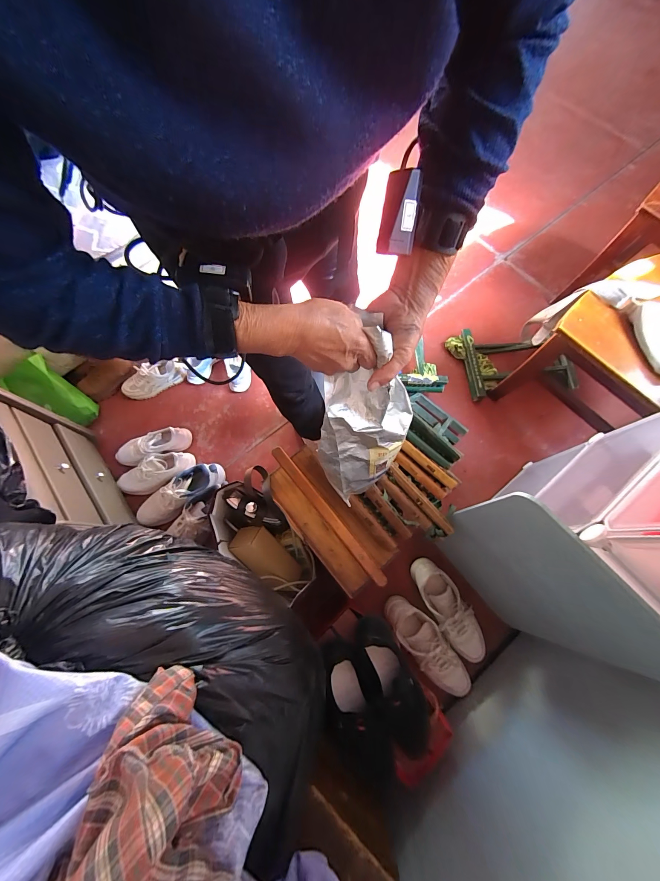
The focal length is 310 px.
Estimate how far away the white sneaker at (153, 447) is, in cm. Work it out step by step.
Edge pixels: (115, 458), (192, 435)
True span parallel to the image plane ≈ 29.2 cm
Span in pixels = √((192 - 115)² + (458 - 435)²) = 80 px
Distance from the camera = focal length · true span / span in pixels = 310 · 29.2 / 80 = 113.2 cm
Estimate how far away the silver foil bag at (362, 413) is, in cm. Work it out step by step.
Edge pixels: (372, 325), (358, 495)
True span parallel to the image plane ≈ 26.5 cm
Span in pixels = √((372 - 358)² + (495 - 325)²) = 171 px
Distance from the camera = focal length · true span / span in pixels = 310 · 26.5 / 171 = 48.0 cm
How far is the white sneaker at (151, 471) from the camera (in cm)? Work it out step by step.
Edge pixels: (125, 493), (188, 452)
True span parallel to the image plane ≈ 26.4 cm
Span in pixels = √((188 - 125)² + (493 - 452)²) = 75 px
Distance from the camera = focal length · true span / span in pixels = 310 · 26.4 / 75 = 109.1 cm
